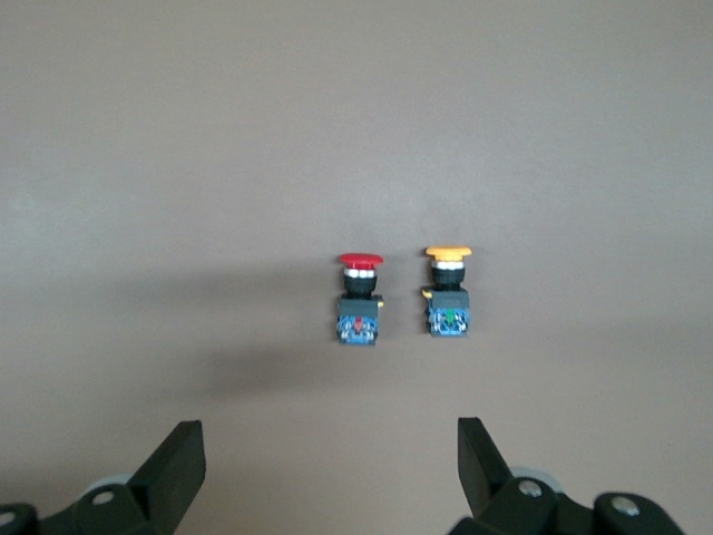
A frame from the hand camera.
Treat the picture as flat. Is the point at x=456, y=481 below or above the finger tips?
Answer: Below.
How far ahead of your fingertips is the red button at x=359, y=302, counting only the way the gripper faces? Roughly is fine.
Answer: 20cm.
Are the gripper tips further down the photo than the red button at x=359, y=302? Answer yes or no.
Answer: Yes.
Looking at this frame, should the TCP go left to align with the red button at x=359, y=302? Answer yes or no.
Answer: No.
